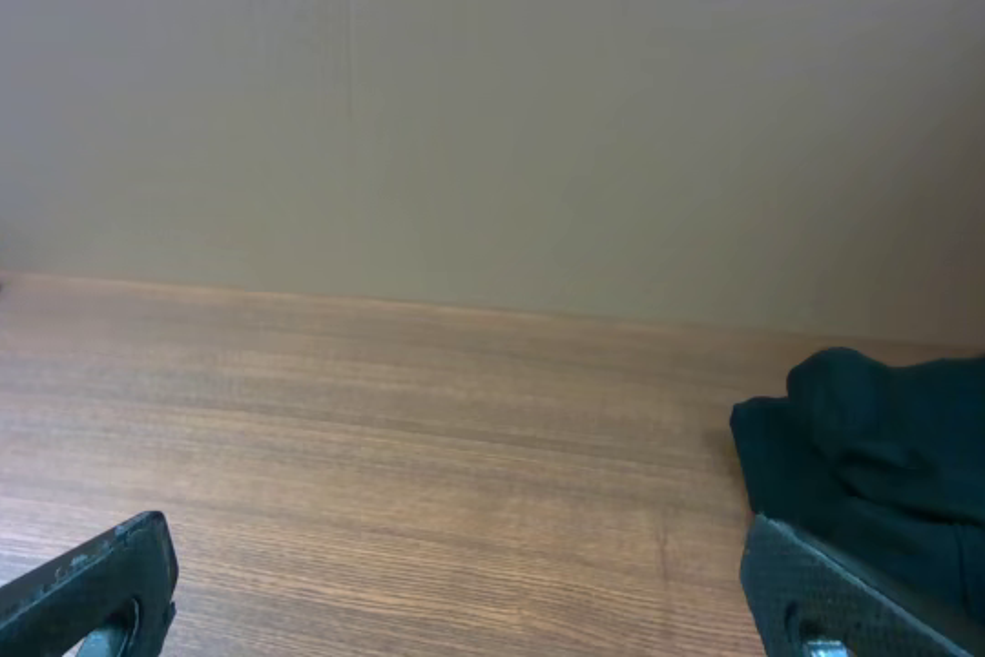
From fingertips to the black garment located at (902, 458), what's the distance? Around 31.3 centimetres
